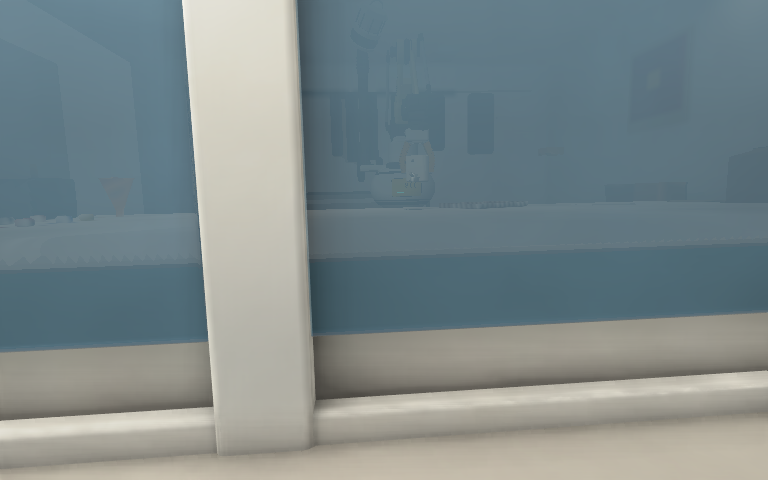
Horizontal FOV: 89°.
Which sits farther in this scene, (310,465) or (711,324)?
(711,324)

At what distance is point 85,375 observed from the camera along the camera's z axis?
350 mm

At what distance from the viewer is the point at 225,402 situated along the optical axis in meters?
0.31

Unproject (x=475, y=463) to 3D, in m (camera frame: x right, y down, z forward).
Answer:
(0.071, 0.173, 0.302)

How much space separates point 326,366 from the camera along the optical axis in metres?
0.37

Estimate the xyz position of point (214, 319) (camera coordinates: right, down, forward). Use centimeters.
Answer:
(-13.2, 6.2, 30.4)

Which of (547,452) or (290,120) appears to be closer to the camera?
(290,120)

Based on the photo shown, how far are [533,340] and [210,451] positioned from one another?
30.5 centimetres

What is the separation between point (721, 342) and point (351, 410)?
1.252 feet

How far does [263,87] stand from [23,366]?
1.065ft

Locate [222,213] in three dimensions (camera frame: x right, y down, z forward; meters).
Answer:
(-0.122, -0.020, 0.296)

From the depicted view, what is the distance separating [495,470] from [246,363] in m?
0.21

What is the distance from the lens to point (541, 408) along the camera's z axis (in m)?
0.34

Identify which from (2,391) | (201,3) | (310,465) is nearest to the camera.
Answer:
(201,3)

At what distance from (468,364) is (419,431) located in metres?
0.08

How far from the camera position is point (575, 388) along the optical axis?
1.158 ft

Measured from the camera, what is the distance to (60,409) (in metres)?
0.35

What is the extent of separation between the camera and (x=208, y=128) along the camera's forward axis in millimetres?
288

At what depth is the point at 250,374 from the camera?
0.31 meters

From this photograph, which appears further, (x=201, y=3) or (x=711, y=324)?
(x=711, y=324)

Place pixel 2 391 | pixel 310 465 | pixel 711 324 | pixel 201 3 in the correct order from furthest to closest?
pixel 711 324, pixel 2 391, pixel 310 465, pixel 201 3

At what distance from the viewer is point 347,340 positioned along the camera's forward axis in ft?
1.20

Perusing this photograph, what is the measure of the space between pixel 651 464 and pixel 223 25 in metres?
0.45
